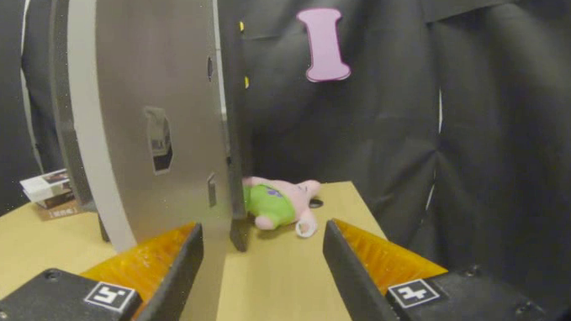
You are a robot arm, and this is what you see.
1. Quick one: depth of point (x=271, y=33) (metres)? Leave out the unit.
0.890
2. What is the depth value of point (x=378, y=102) (metres)? Leave out the unit.
0.933
3. From where the camera sits, does point (x=264, y=310) lie nearer than point (x=353, y=35)? (yes/no)
yes
4. the depth at point (x=449, y=30) (metres)? Leave out the unit.
0.722
5. Need depth of point (x=266, y=49) from the camera. Give it in metres. Leave out the unit.
0.911
6. How far apart are point (x=264, y=310) and point (x=271, y=33) in real space, point to point (metres)? Leave out the unit.
0.968
7. If I drew a straight line from point (x=353, y=35) to point (x=449, y=30), how long would it be (metres)? Leave out the unit.
0.375
